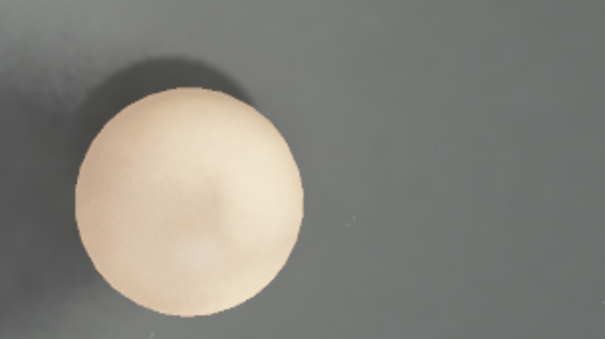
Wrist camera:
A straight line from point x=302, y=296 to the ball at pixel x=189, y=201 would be eighty-eight millimetres long.
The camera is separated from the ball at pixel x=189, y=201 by two hundred nine millimetres.
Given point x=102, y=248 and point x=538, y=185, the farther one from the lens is point x=538, y=185.
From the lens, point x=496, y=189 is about three hundred three millimetres away.
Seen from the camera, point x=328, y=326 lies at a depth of two hundred ninety-four millimetres.
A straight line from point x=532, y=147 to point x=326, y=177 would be sixty-eight millimetres long.
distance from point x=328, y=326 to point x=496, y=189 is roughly sixty-seven millimetres
